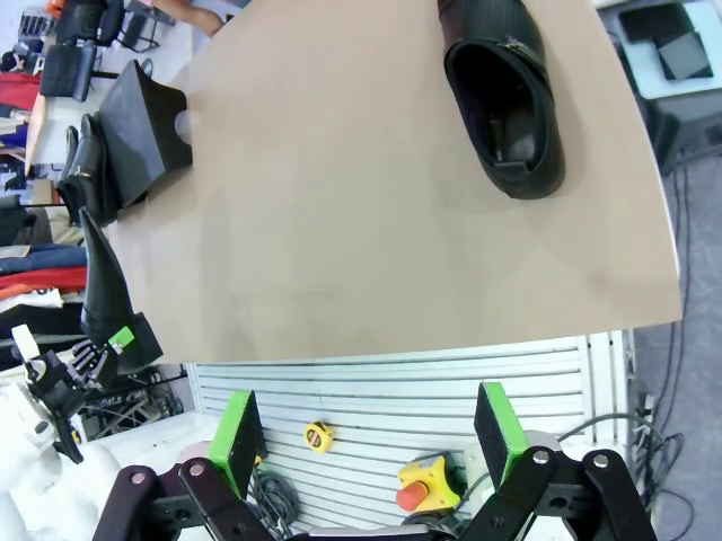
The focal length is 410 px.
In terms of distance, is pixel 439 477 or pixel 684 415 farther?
pixel 684 415

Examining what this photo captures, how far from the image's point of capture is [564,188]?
0.342 m

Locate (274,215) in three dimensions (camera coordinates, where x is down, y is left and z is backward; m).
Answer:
(-0.092, 0.124, -0.578)

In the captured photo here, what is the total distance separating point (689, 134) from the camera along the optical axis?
68.7 cm

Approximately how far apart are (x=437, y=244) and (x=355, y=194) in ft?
0.401

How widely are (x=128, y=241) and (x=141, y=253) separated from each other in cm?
9.4

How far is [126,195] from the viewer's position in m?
0.761

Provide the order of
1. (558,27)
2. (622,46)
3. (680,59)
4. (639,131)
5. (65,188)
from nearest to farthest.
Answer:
(639,131) → (558,27) → (680,59) → (622,46) → (65,188)

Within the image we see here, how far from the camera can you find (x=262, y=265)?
60.6 centimetres

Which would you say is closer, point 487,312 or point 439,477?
point 487,312

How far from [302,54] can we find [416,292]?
1.199ft

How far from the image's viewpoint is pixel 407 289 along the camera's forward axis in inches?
18.06

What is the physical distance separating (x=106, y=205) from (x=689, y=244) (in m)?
1.507

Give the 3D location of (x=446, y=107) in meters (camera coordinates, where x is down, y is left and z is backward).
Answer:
(-0.183, -0.091, -0.403)

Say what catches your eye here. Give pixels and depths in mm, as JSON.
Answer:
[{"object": "stand", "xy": [141, 135], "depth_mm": 661}, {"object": "table", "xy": [372, 249], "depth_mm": 481}]

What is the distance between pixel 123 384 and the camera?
267.4cm

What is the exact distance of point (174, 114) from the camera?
2.223 feet

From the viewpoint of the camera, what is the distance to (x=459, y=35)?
298 millimetres
